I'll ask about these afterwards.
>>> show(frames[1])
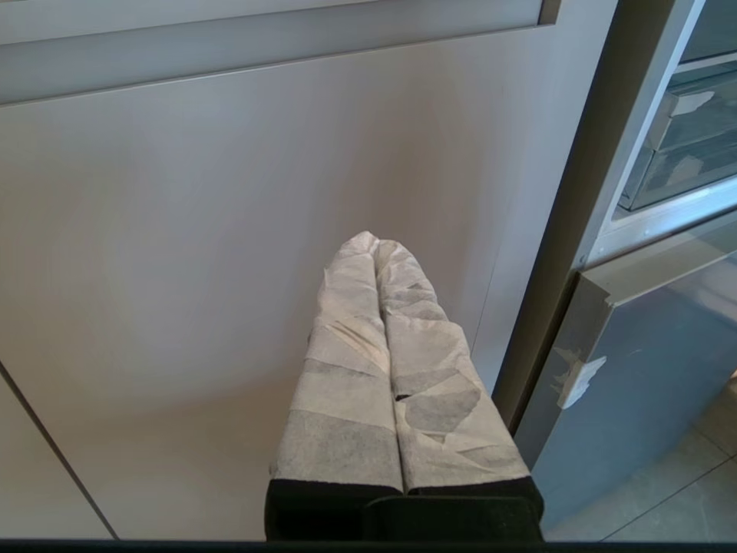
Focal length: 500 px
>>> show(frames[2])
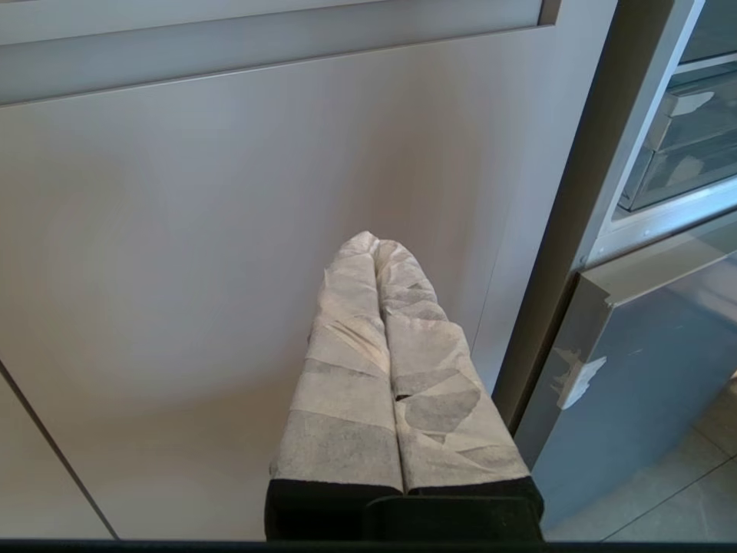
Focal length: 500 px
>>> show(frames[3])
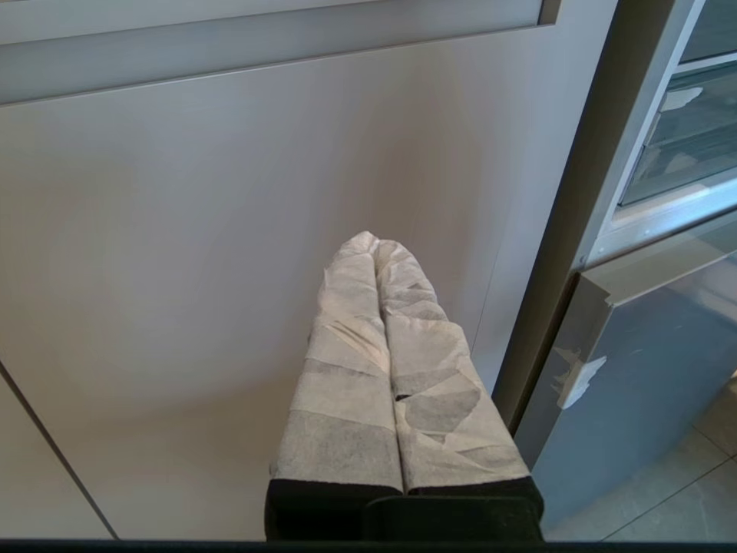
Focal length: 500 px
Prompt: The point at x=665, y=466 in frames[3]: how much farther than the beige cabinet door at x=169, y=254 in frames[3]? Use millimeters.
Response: About 983 mm.

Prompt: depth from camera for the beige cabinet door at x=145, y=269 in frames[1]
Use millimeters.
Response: Roughly 350 mm from the viewpoint.

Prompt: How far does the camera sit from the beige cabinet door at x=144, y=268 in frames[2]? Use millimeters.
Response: That's 349 mm.

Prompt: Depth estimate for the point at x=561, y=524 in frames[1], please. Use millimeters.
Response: I'd estimate 1185 mm.

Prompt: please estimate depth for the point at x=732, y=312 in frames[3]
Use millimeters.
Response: It's roughly 834 mm from the lens.

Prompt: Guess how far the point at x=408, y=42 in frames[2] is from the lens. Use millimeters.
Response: About 366 mm.

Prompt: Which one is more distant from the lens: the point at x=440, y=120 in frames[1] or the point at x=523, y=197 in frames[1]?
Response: The point at x=523, y=197 in frames[1] is further away.

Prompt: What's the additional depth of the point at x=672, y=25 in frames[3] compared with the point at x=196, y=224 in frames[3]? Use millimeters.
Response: by 106 mm

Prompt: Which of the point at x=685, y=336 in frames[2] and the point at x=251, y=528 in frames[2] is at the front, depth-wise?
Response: It's the point at x=251, y=528 in frames[2].

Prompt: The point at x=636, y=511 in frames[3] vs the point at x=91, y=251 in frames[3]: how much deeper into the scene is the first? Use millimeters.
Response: About 908 mm further away.

